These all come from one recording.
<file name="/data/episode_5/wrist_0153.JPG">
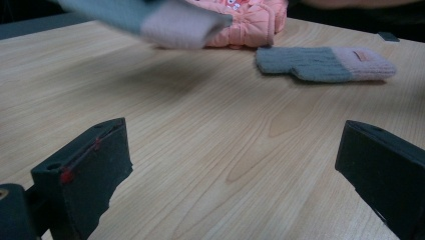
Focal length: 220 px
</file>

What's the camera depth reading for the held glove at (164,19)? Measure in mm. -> Around 189 mm.
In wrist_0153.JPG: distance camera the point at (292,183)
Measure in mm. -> I'd say 149 mm.
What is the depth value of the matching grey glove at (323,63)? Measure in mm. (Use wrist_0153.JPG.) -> That's 275 mm.
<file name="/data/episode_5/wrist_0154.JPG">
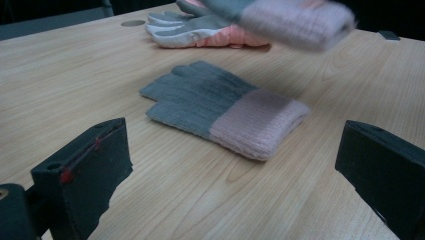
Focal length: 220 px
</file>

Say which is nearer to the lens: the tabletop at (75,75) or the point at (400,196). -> That's the point at (400,196).
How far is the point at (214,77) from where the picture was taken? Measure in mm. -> The depth is 241 mm.
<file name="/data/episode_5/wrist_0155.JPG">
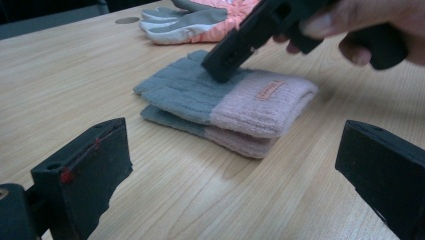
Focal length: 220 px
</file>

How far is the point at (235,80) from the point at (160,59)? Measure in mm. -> It's about 148 mm.
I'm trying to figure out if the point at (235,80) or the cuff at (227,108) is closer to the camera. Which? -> The cuff at (227,108) is closer to the camera.
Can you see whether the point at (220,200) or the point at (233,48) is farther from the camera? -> The point at (233,48), it's more distant.
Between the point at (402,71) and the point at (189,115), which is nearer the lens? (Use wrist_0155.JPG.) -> Going with the point at (189,115).
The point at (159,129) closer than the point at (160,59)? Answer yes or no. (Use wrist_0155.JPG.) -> yes
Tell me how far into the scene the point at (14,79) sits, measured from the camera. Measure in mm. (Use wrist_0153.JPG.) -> 264 mm, roughly.
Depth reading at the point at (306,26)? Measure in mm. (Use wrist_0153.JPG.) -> 436 mm or so.
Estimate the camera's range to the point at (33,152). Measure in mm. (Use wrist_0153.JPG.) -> Around 171 mm.
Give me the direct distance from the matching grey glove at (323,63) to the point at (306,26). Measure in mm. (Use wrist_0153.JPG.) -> I'd say 205 mm.
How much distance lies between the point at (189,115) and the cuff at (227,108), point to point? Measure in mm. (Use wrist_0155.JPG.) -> ~30 mm
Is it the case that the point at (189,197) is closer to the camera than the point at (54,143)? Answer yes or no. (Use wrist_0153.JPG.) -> yes
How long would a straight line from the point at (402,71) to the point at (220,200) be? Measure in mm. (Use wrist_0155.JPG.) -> Roughly 272 mm.
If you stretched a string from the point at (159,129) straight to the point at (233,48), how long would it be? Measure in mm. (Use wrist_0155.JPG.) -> Approximately 91 mm.
